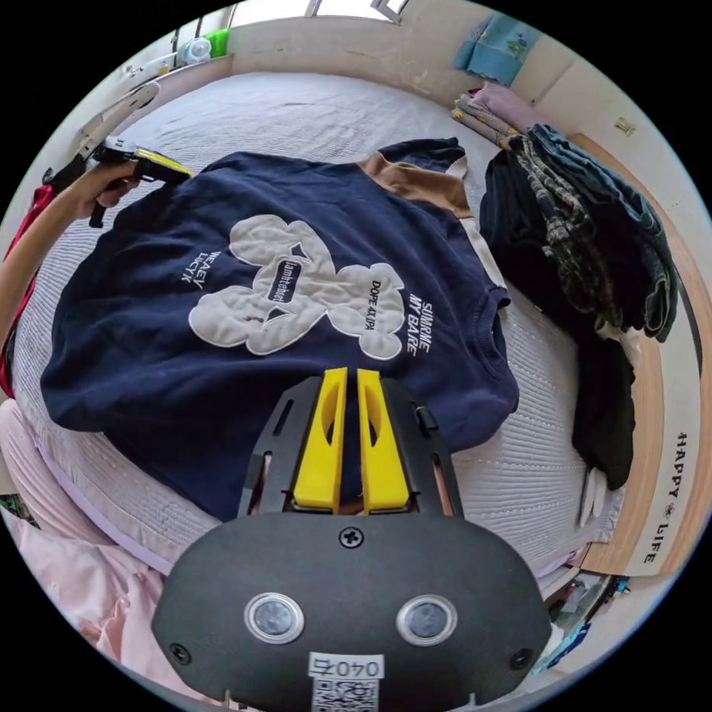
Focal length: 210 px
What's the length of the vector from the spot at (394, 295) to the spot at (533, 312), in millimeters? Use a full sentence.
distance from the spot at (394, 295) to the spot at (533, 312) is roughly 271 millimeters
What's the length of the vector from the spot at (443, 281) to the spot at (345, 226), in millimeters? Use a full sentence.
distance from the spot at (443, 281) to the spot at (345, 226) is roughly 128 millimeters
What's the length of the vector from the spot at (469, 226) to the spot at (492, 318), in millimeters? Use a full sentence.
distance from the spot at (469, 226) to the spot at (492, 318) is roughly 165 millimeters
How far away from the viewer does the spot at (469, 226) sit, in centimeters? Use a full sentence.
The spot at (469, 226) lies at roughly 26.8 centimeters from the camera.
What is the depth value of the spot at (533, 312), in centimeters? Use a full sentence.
The distance from the camera to the spot at (533, 312) is 28.5 centimeters.
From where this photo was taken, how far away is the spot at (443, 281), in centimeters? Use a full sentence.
The spot at (443, 281) has a depth from the camera of 22.9 centimeters.
